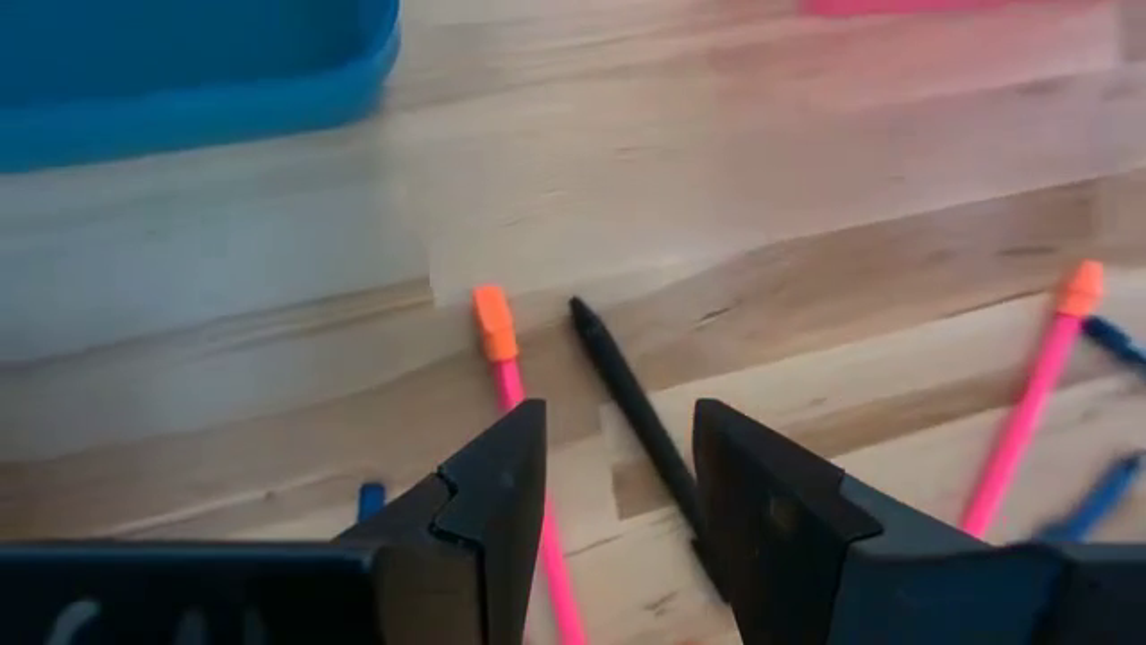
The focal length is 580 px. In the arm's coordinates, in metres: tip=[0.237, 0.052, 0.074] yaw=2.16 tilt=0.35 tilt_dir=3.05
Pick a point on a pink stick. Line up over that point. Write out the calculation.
Pink stick: at (507, 375)
Going straight down, the gripper lands at: (547, 362)
Gap right in the image ≈ -0.014 m
Gap up in the image ≈ -0.004 m
Image right, in the arm's axes = (cos(yaw), sin(yaw)) = (cos(2.16), sin(2.16)) = (-0.556, 0.831)
Image up, in the arm's axes = (-sin(yaw), cos(yaw)) = (-0.831, -0.556)
Move = gap right · image right + gap up · image up = -0.014 · (-0.556, 0.831) + (-0.004) · (-0.831, -0.556) = (0.011, -0.009) m
Target = tip + move = (0.237, 0.052) + (0.011, -0.009) = (0.248, 0.043) m
Length of the move = √(0.011² + (-0.009)²) = 0.014 m
Lined up already (within 0.02 m)? 0.014 < 0.02, so yes
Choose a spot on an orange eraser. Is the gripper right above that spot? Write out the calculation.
Orange eraser: at (491, 303)
Going straight down, the gripper lands at: (547, 362)
Gap right in the image ≈ -0.019 m
Gap up in the image ≈ 0.021 m
Image right, in the arm's axes = (cos(yaw), sin(yaw)) = (cos(2.16), sin(2.16)) = (-0.556, 0.831)
Image up, in the arm's axes = (-sin(yaw), cos(yaw)) = (-0.831, -0.556)
Move = gap right · image right + gap up · image up = -0.019 · (-0.556, 0.831) + 0.021 · (-0.831, -0.556) = (-0.007, -0.027) m
Target = tip + move = (0.237, 0.052) + (-0.007, -0.027) = (0.230, 0.025) m
Length of the move = √((-0.007)² + (-0.027)²) = 0.028 m
Lined up (within 0.02 m)? 0.028 ≥ 0.02, so no
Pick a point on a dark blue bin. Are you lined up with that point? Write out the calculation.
Dark blue bin: at (136, 77)
Going straight down, the gripper lands at: (547, 362)
Gap right in the image ≈ -0.119 m
Gap up in the image ≈ 0.085 m
Image right, in the arm's axes = (cos(yaw), sin(yaw)) = (cos(2.16), sin(2.16)) = (-0.556, 0.831)
Image up, in the arm's axes = (-sin(yaw), cos(yaw)) = (-0.831, -0.556)
Move = gap right · image right + gap up · image up = -0.119 · (-0.556, 0.831) + 0.085 · (-0.831, -0.556) = (-0.004, -0.146) m
Target = tip + move = (0.237, 0.052) + (-0.004, -0.146) = (0.233, -0.094) m
Length of the move = √((-0.004)² + (-0.146)²) = 0.146 m
Lined up (within 0.02 m)? 0.146 ≥ 0.02, so no
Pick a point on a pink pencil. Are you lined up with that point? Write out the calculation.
Pink pencil: at (1080, 296)
Going straight down, the gripper lands at: (547, 362)
Gap right in the image ≈ 0.230 m
Gap up in the image ≈ 0.022 m
Image right, in the arm's axes = (cos(yaw), sin(yaw)) = (cos(2.16), sin(2.16)) = (-0.556, 0.831)
Image up, in the arm's axes = (-sin(yaw), cos(yaw)) = (-0.831, -0.556)
Move = gap right · image right + gap up · image up = 0.230 · (-0.556, 0.831) + 0.022 · (-0.831, -0.556) = (-0.146, 0.179) m
Target = tip + move = (0.237, 0.052) + (-0.146, 0.179) = (0.091, 0.231) m
Length of the move = √((-0.146)² + 0.179²) = 0.231 m
Lined up (within 0.02 m)? 0.231 ≥ 0.02, so no
